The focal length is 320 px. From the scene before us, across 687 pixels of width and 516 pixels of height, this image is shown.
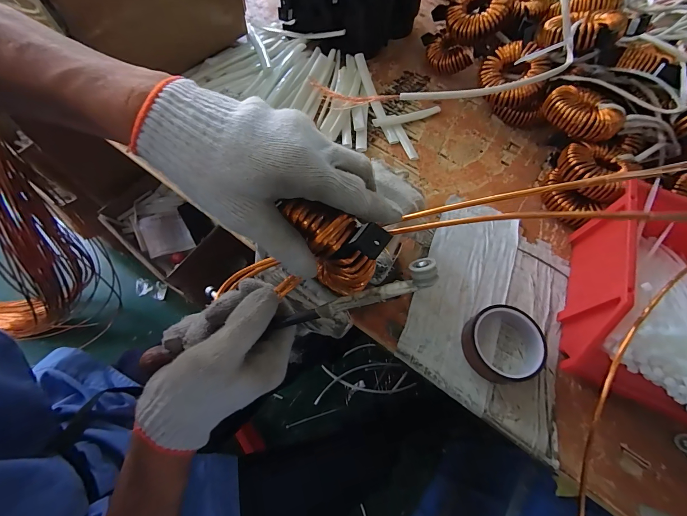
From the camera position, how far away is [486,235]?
0.492m

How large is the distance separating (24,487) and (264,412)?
0.896 meters

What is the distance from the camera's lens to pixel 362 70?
62.8 cm

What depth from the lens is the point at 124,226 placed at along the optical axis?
1.014 metres

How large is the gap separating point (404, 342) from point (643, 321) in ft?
0.824

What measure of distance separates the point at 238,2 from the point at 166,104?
0.560 metres

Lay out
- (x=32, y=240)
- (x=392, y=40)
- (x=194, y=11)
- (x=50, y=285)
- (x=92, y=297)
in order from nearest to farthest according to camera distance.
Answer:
(x=194, y=11) < (x=392, y=40) < (x=32, y=240) < (x=50, y=285) < (x=92, y=297)

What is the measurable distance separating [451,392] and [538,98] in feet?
1.835

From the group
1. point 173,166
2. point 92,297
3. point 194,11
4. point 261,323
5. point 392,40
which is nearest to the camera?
point 173,166

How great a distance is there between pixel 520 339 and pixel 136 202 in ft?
3.697

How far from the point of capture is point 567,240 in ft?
1.634

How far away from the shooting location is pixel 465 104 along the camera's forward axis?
0.634 metres

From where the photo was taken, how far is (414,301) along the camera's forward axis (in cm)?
43.4

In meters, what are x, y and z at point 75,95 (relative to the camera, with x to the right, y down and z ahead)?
(-0.158, -0.096, 0.187)

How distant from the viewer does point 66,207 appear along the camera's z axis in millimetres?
999

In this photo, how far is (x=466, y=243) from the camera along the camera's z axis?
1.585 ft

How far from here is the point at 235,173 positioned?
0.192m

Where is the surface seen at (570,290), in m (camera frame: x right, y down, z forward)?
(0.340, 0.048, 0.475)

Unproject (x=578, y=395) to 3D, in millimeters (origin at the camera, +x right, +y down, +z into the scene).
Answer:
(293, 172, 396)

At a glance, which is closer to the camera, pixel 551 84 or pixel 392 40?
pixel 551 84

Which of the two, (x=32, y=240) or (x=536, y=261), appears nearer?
(x=536, y=261)

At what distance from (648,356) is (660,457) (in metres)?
0.141

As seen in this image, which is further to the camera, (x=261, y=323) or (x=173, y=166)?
(x=261, y=323)
